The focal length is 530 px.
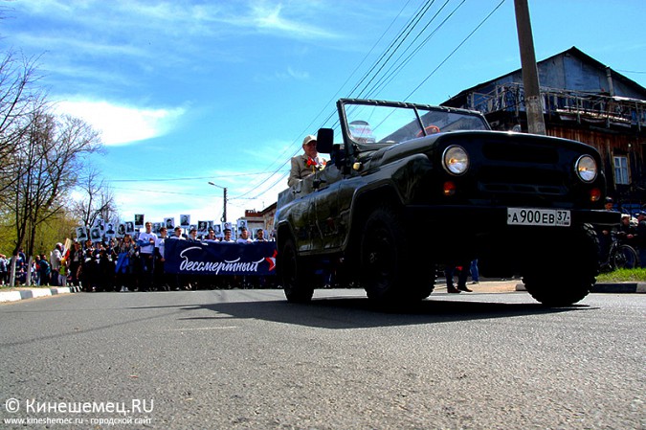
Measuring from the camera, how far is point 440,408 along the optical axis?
71.6 inches

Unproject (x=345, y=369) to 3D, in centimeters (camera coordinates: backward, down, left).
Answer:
(-250, 73, -10)

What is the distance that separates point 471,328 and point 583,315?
1.23 meters

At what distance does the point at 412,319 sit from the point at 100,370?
99.5 inches

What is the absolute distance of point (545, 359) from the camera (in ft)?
8.47

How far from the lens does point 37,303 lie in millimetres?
9773

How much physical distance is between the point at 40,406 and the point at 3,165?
12.2 meters

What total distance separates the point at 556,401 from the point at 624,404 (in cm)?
21

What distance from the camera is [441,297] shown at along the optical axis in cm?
873

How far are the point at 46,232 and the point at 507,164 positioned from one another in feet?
196

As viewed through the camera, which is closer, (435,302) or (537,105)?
(435,302)

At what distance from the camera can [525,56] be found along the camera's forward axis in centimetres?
1061

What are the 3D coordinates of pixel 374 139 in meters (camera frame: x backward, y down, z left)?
(-5.97, -0.85, -0.58)

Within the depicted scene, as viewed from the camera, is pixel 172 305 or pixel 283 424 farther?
pixel 172 305

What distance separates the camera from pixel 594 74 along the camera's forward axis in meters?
32.7

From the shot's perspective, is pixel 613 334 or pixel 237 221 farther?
pixel 237 221

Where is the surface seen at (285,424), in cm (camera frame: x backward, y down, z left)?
(-169, 67, 12)

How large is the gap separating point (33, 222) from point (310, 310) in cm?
1989

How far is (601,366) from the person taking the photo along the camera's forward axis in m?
2.40

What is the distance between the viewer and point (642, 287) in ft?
26.6

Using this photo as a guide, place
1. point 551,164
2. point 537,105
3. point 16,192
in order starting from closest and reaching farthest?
point 551,164 → point 537,105 → point 16,192

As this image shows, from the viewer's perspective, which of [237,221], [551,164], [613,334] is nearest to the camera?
[613,334]

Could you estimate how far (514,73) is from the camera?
97.9ft
